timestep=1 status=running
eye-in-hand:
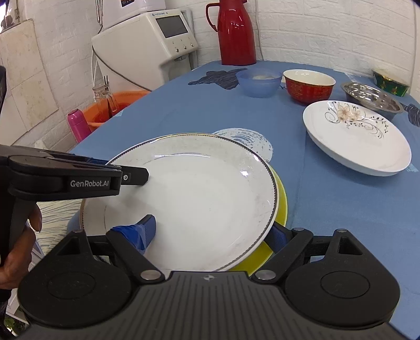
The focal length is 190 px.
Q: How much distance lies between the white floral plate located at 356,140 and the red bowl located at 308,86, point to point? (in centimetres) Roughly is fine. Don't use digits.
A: Thirteen centimetres.
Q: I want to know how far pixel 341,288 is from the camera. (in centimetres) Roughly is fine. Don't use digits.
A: Four centimetres.
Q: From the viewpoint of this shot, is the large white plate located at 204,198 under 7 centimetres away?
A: No.
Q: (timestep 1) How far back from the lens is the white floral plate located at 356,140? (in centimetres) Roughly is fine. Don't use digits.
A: Twenty-three centimetres.
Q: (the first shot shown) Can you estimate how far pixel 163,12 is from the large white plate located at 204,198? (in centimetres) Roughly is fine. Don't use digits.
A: Seventy-eight centimetres.
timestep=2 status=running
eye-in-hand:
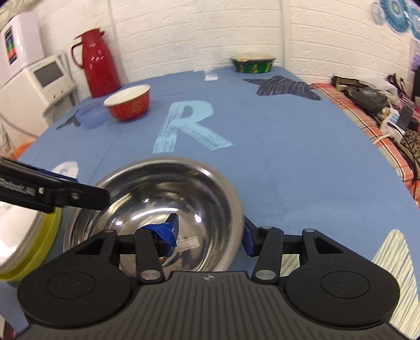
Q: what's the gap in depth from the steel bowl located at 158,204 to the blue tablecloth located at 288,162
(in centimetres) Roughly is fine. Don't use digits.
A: Six centimetres.
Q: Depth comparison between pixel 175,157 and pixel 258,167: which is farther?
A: Pixel 258,167.
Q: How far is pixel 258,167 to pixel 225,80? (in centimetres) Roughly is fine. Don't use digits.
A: Forty centimetres.
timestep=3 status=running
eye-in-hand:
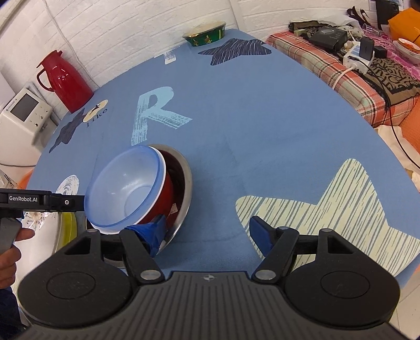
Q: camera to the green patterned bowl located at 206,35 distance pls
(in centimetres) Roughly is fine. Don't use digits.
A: Fifty-four centimetres.
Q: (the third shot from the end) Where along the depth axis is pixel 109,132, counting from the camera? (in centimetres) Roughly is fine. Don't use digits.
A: Thirty-seven centimetres.
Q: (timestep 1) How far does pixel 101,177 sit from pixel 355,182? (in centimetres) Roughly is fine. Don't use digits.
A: Twenty-five centimetres.
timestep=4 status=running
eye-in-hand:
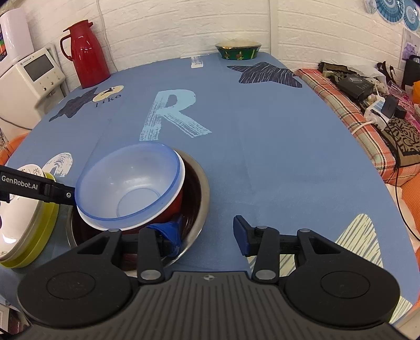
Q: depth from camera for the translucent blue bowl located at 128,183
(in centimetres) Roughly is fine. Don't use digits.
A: Nineteen centimetres.
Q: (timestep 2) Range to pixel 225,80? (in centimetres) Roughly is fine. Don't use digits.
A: Fifty-three centimetres.
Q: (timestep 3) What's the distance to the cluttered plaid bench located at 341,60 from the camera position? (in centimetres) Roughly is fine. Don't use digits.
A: Forty-three centimetres.
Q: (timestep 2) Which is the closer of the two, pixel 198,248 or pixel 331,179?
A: Pixel 198,248.
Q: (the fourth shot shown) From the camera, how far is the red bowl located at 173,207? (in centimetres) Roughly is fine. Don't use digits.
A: Thirteen centimetres.
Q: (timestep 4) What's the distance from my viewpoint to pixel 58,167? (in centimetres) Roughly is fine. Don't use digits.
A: Twenty-nine centimetres.
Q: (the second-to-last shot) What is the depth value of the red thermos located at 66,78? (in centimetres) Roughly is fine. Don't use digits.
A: Fifty-seven centimetres.
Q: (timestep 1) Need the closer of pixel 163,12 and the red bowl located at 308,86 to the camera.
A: The red bowl located at 308,86.
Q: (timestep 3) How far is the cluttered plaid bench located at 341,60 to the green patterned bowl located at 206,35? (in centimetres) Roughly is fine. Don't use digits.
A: Forty-four centimetres.
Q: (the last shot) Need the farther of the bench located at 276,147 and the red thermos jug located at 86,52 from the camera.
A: The red thermos jug.
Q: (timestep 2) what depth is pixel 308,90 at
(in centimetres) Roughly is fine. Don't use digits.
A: Forty-two centimetres.
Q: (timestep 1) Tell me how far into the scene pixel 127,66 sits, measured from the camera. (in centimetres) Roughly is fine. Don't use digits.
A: Seventy-one centimetres.
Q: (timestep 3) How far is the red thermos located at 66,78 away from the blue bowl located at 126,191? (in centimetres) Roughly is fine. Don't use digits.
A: Seventy-one centimetres.
